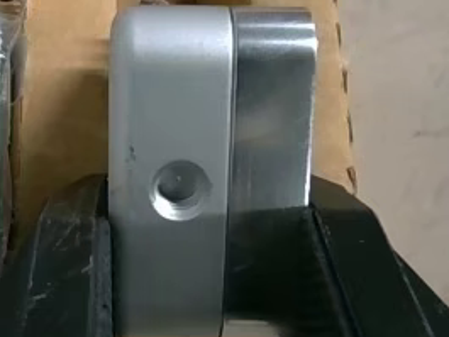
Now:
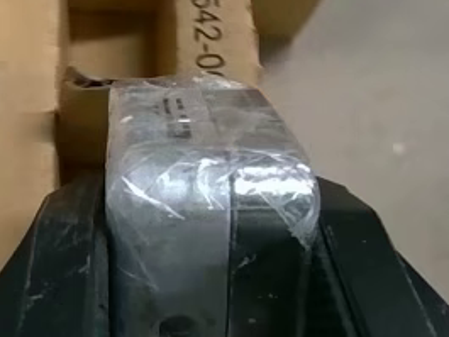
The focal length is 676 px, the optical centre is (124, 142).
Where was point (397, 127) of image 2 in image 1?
[402, 7]
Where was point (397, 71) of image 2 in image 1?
out of view
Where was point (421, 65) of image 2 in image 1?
out of view
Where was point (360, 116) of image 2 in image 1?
out of view
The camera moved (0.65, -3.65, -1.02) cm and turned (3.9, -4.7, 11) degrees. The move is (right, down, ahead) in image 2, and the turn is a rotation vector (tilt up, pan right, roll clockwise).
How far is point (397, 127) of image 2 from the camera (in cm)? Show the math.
Same point in image 1: (402, 7)
Lens distortion: small
Without the rotation = (402, 7) rotated by (-3.9, 4.7, -11) degrees = (437, -7)
Parallax in y = -7 - 127 = -134 px
Pixels from centre = -7 - 142 = -149 px
Depth = (focal length * move down - pixels from centre * move ahead) / parallax = (676 * (-3.65) - (-149) * (-1.02)) / (-134) = (-2467.4 - 151.98) / (-134) = -2619.38 / (-134) = 19.5 cm
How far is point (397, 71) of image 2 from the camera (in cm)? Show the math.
Same point in image 1: out of view, so can't triangulate
Depth ≈ 20.0 cm
